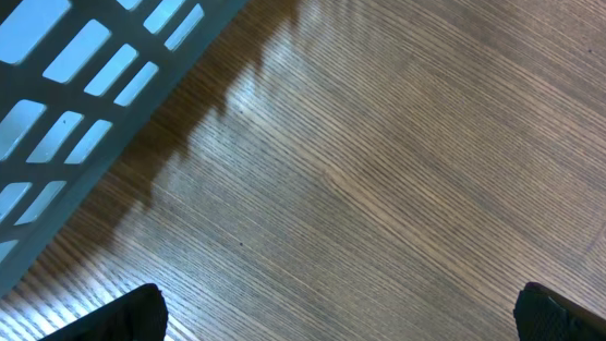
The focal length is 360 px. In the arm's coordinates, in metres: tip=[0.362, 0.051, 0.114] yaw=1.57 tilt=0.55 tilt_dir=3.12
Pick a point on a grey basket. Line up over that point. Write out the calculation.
Grey basket: at (100, 41)
Going straight down, the gripper lands at: (339, 250)
Gap right in the image ≈ -0.094 m
Gap up in the image ≈ 0.090 m
Image right, in the arm's axes = (cos(yaw), sin(yaw)) = (cos(1.57), sin(1.57)) = (0.001, 1.000)
Image up, in the arm's axes = (-sin(yaw), cos(yaw)) = (-1.000, 0.001)
Move = gap right * image right + gap up * image up = -0.094 * (0.001, 1.000) + 0.090 * (-1.000, 0.001) = (-0.090, -0.094) m
Target = tip + move = (0.362, 0.051) + (-0.090, -0.094) = (0.272, -0.043) m
Length of the move = sqrt((-0.090)^2 + (-0.094)^2) = 0.130 m
Lined up before moving (within 0.02 m)? 0.130 >= 0.02, so no
